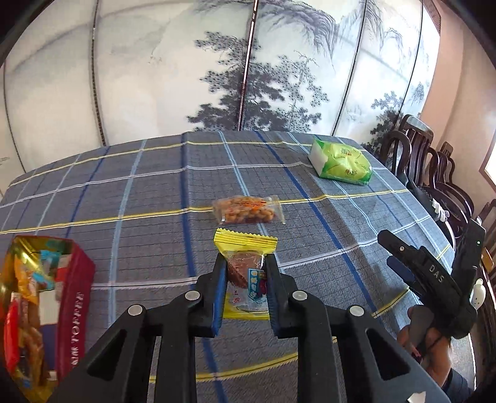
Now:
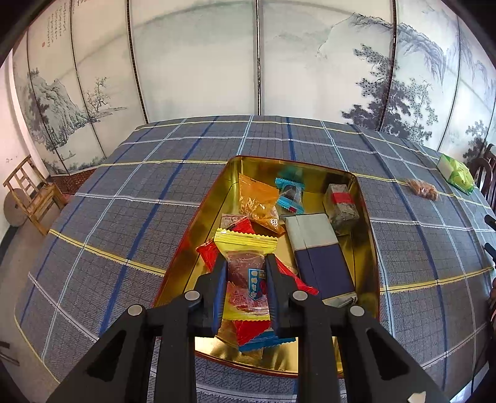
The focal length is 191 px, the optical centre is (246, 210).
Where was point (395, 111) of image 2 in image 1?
[260, 99]
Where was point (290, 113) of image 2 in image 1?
[132, 133]
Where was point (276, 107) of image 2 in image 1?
[117, 131]
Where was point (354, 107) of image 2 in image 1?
[202, 107]
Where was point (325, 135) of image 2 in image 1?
[132, 162]
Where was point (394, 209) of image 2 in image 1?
[162, 263]
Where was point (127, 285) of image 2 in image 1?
out of view
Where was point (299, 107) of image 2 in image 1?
[139, 124]
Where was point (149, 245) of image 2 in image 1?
out of view
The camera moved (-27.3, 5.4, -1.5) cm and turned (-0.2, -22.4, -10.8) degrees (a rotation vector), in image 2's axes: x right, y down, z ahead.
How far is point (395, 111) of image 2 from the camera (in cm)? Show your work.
Match in image 1: (260, 99)
Lens distortion: too large to triangulate
Estimated depth ~ 51.7 cm
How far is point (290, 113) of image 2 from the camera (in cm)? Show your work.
Match in image 1: (132, 133)
Lens distortion: too large to triangulate
Estimated depth ~ 64.2 cm
